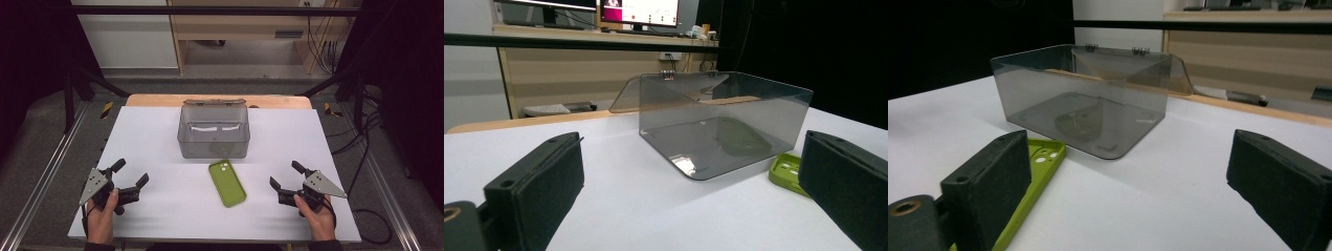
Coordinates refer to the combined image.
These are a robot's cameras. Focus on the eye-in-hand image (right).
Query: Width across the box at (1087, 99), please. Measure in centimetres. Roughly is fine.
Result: roughly 25 centimetres
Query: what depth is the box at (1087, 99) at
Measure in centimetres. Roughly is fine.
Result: 25 centimetres from the camera.
